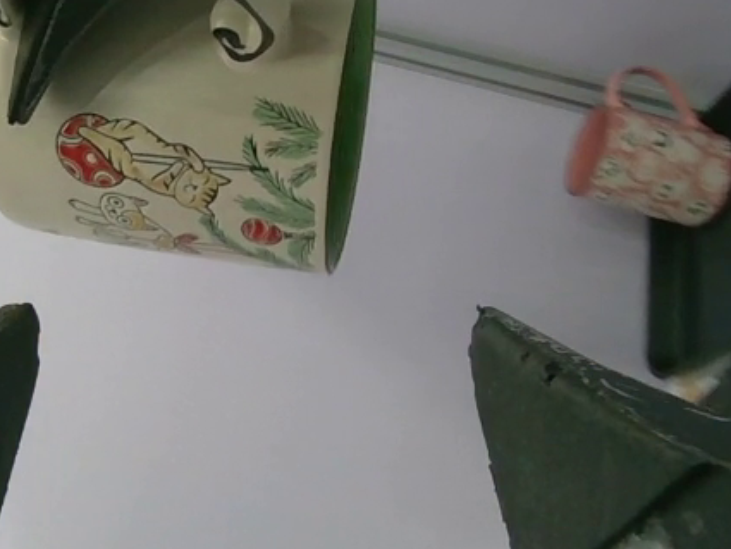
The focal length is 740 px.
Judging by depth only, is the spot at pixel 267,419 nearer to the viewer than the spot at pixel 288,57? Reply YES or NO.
NO

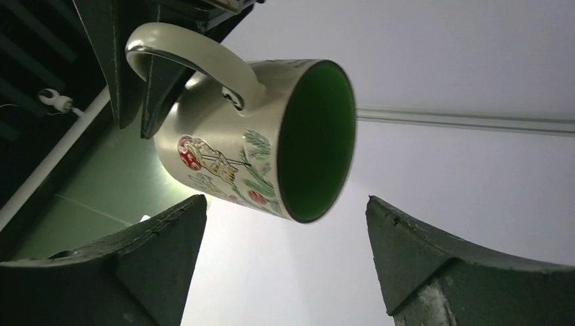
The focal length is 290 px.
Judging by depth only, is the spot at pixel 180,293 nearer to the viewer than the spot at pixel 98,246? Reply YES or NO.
NO

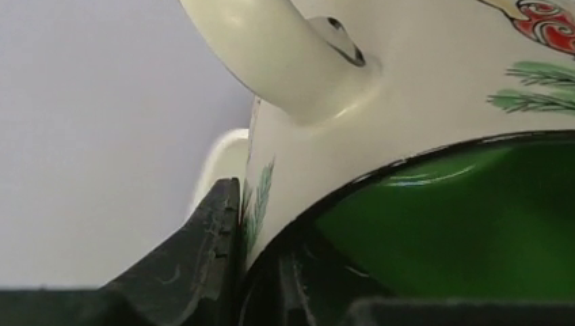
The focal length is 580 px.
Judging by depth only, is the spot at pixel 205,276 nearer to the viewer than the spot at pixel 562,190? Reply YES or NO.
YES

